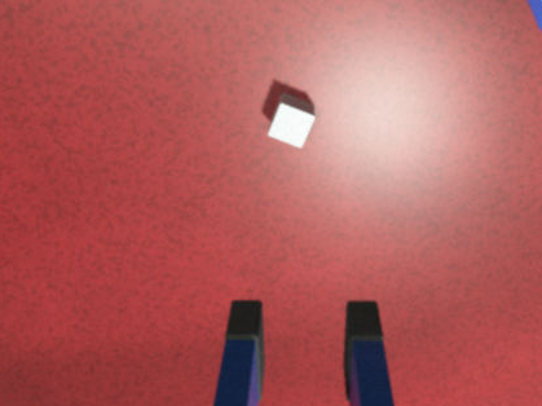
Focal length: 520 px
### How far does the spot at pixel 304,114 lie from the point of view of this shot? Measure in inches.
Relative to the camera, the spot at pixel 304,114 sits at a depth of 12.4 in.

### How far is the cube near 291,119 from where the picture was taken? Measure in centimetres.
Seen from the camera, the cube near 291,119 lies at a depth of 31.6 cm.

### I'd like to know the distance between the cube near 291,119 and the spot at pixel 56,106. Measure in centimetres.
The estimated distance from the spot at pixel 56,106 to the cube near 291,119 is 15.4 cm.

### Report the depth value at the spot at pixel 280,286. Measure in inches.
The camera is separated from the spot at pixel 280,286 by 16.1 in.

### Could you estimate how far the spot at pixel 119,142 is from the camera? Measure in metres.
The camera is separated from the spot at pixel 119,142 by 0.355 m.

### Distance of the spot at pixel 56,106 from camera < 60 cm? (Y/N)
Y

